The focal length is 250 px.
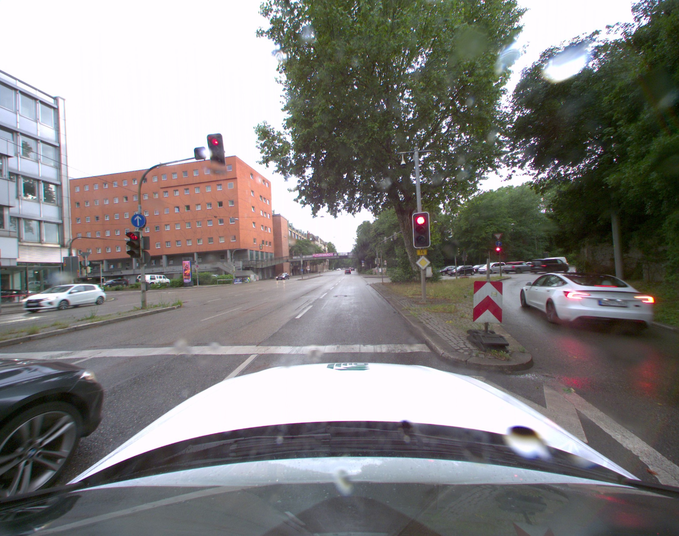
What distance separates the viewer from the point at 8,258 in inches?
682

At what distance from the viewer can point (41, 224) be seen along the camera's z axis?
72.2 ft

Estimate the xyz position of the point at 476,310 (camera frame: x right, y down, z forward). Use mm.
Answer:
(2394, 778, 4608)

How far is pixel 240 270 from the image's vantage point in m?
56.3

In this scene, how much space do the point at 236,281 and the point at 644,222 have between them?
1864 inches

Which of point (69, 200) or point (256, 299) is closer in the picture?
point (256, 299)

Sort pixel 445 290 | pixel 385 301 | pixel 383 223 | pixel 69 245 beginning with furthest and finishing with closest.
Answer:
pixel 383 223 → pixel 69 245 → pixel 445 290 → pixel 385 301

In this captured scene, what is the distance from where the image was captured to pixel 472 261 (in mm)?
66255

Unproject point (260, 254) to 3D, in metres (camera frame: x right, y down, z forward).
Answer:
(-21.49, -3.09, 65.50)

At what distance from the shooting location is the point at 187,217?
58.5 meters

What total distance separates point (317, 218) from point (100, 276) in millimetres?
72250

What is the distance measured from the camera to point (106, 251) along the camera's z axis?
62.4 m

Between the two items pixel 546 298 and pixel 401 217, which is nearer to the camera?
pixel 546 298

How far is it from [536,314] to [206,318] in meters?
11.0

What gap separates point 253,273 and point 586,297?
5604 centimetres

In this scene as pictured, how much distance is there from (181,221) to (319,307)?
61883 millimetres

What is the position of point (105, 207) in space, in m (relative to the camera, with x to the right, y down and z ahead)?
(-58.31, -14.38, 62.18)

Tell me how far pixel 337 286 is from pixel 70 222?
84.2 feet

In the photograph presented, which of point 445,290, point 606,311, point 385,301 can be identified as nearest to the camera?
point 606,311

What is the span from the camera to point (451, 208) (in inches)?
1082

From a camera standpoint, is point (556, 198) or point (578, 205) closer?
point (578, 205)

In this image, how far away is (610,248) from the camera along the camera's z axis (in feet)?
58.0

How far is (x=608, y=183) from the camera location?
800cm
